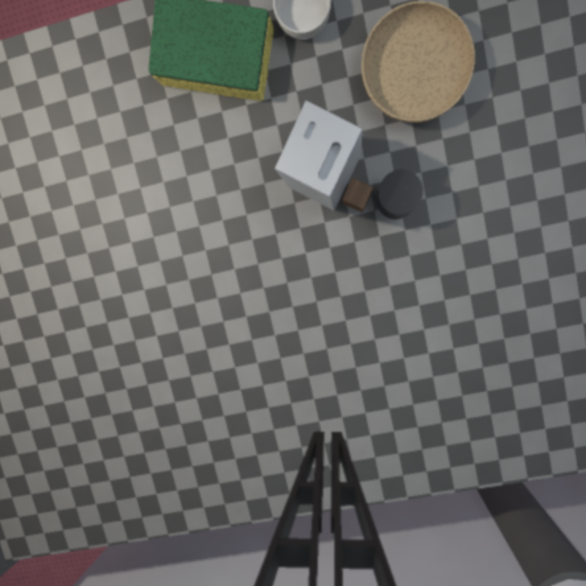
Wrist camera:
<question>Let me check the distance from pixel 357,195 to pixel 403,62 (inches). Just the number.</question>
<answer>5.6</answer>
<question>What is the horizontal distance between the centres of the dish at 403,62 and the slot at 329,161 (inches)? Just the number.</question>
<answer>5.3</answer>
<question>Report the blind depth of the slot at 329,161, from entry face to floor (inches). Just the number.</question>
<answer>0.3</answer>
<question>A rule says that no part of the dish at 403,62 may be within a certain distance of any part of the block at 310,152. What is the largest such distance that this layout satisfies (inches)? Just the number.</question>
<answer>1.7</answer>
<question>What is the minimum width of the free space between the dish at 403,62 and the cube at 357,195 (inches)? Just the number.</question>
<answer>2.7</answer>
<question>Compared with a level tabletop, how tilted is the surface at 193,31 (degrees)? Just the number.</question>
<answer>0</answer>
